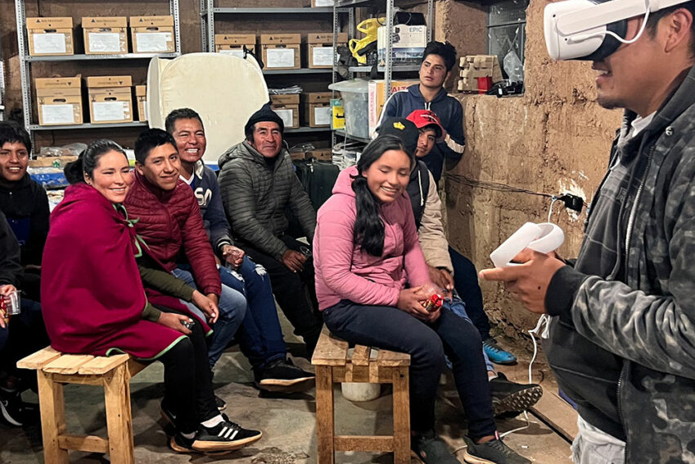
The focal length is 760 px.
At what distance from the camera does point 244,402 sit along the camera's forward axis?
139 inches

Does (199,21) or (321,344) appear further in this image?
(199,21)

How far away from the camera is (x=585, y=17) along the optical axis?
113 centimetres

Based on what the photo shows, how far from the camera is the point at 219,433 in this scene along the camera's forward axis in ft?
9.81

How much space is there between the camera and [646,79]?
114 centimetres

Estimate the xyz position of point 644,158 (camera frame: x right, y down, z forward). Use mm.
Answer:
(440, -109, 1139)

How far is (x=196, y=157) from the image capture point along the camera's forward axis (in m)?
3.74

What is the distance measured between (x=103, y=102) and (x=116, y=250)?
317 cm

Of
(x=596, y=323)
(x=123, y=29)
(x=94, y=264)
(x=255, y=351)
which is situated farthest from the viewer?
(x=123, y=29)

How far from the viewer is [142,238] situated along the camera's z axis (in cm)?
331

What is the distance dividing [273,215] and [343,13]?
3.10 metres

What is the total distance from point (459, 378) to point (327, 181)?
7.40ft

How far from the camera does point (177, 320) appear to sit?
9.88 ft

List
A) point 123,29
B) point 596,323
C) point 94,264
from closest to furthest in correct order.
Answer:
1. point 596,323
2. point 94,264
3. point 123,29

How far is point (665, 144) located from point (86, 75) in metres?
5.70

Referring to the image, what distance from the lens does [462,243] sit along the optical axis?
184 inches

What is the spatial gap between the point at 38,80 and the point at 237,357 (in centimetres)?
283

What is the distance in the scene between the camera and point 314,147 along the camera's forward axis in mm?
6517

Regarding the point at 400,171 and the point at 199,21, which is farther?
the point at 199,21

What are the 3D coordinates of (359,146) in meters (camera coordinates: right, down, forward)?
(0.09, -0.62, 5.54)

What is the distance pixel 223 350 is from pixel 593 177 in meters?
1.85

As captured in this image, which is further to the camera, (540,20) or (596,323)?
(540,20)

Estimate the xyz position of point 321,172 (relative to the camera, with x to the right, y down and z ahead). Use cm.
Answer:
(-17, -39, 493)
